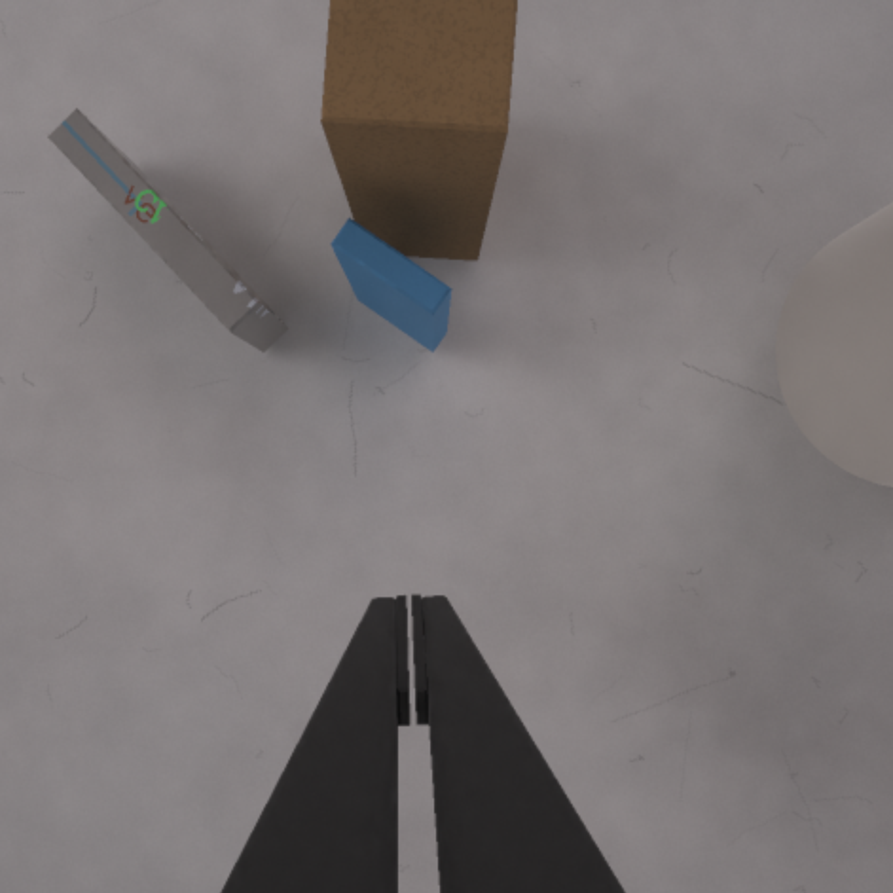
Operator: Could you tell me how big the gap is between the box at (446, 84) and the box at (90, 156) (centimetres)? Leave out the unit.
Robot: 3.5
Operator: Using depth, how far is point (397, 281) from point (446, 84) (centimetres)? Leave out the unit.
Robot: 4.5
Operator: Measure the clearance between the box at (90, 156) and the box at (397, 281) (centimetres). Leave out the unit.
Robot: 2.5
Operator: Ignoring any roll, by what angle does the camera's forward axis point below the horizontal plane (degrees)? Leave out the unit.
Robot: 89
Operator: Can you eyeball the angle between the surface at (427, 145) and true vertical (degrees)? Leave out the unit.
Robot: 0
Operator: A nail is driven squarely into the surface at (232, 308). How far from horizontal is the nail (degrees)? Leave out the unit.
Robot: 89
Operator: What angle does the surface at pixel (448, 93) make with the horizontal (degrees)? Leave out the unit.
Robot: 0
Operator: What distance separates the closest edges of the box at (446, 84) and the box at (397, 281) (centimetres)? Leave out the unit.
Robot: 0.9
